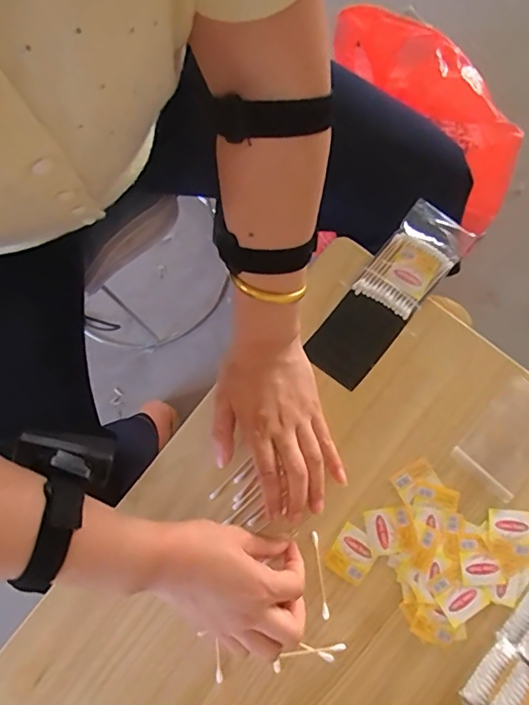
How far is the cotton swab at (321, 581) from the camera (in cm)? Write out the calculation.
Opposite edges: (314, 531), (326, 620)
Actual size ≈ 8.0 cm
Apparent size = √((326 − 314)² + (620 − 531)²) = 90 px
Focal length ≈ 530 px
Depth = focal length × actual size ÷ apparent size = 530 × 8.0 ÷ 90 = 47.1 cm
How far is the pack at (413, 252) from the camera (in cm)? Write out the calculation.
Opposite edges: (448, 217), (381, 304)
Actual size ≈ 10.7 cm
Apparent size = √((448 − 381)² + (304 − 217)²) = 110 px
Depth = focal length × actual size ÷ apparent size = 530 × 10.7 ÷ 110 = 51.6 cm
